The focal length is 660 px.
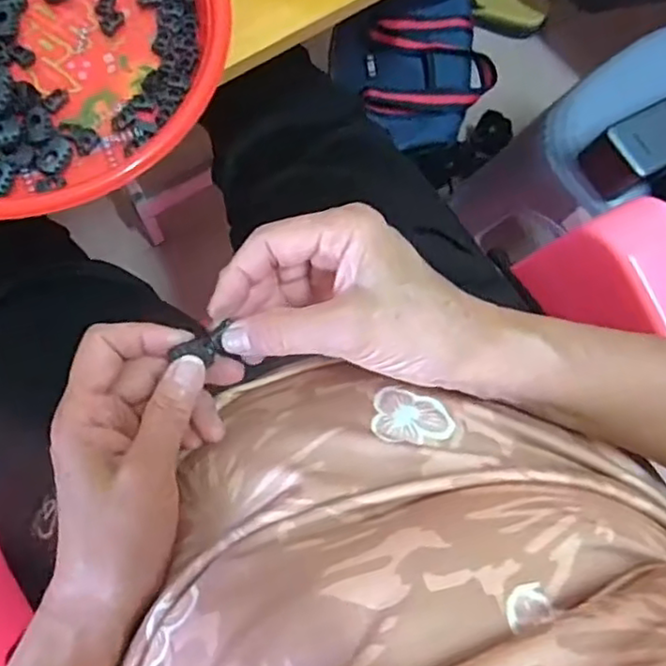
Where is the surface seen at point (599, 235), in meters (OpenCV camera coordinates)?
(0.147, -0.056, 0.389)

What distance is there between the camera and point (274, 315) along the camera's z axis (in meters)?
0.295

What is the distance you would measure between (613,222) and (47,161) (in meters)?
0.318

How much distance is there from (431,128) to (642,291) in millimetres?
566

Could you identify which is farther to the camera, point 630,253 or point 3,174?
point 630,253

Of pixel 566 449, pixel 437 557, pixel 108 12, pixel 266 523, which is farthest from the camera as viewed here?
pixel 108 12

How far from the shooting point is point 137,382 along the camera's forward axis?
12.06 inches

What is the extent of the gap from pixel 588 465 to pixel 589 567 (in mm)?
63

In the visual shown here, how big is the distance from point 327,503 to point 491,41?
0.848 meters

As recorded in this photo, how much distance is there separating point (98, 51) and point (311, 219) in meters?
0.185

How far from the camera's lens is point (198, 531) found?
0.300m

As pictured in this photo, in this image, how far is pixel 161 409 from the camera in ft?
0.960

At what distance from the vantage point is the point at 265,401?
33.5 centimetres

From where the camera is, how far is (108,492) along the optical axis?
0.267 m

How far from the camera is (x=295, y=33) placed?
1.331 feet

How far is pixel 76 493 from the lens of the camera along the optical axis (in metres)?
0.269

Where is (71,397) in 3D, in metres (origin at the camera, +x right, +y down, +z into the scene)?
(-0.116, 0.029, 0.283)

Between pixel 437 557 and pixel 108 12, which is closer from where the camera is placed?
pixel 437 557

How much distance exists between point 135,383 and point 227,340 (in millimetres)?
50

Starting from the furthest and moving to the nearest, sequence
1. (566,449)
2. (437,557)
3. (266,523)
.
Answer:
(566,449)
(266,523)
(437,557)

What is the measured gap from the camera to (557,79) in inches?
36.77

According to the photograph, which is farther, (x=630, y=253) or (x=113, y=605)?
(x=630, y=253)

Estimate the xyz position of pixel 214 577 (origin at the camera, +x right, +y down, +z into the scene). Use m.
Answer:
(-0.050, 0.099, 0.274)
